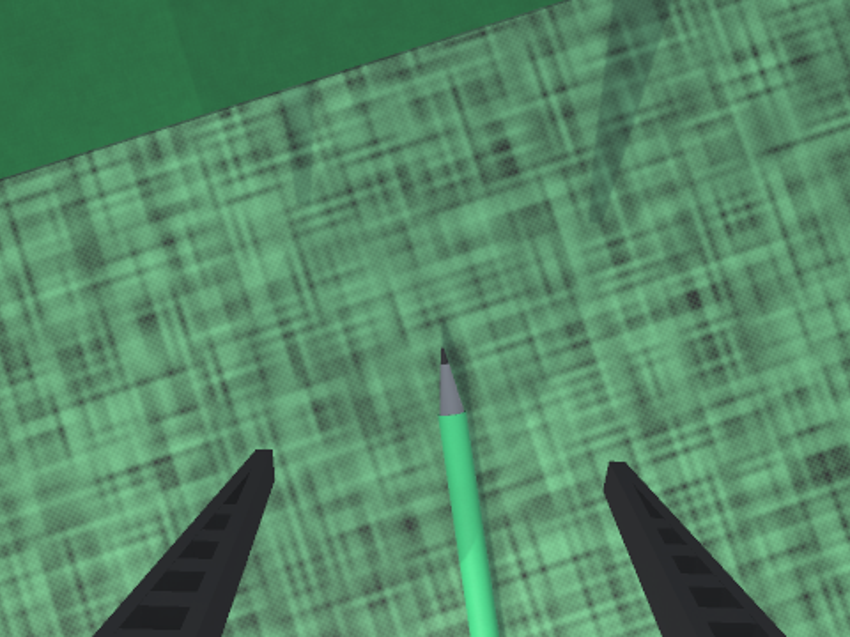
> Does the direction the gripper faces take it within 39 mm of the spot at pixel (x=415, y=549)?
no
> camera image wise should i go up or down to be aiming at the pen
It's down.
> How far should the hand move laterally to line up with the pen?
Probably 10 mm to the right.
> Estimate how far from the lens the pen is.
It's roughly 202 mm from the lens.
